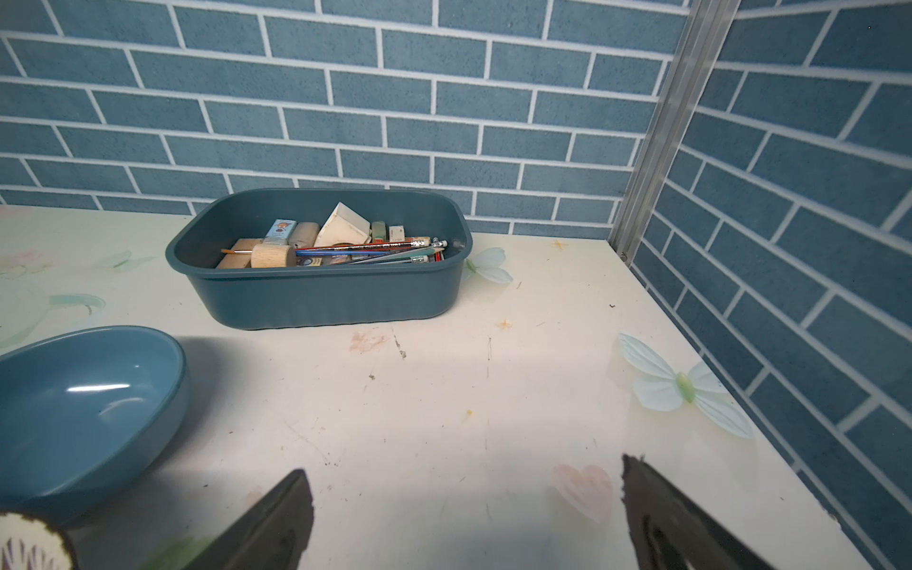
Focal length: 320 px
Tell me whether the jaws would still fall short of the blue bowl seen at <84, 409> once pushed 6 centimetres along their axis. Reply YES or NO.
YES
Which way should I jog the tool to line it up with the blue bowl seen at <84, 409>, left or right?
Left, I think.
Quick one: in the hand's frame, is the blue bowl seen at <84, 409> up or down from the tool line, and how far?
Shift 6.5 centimetres down.
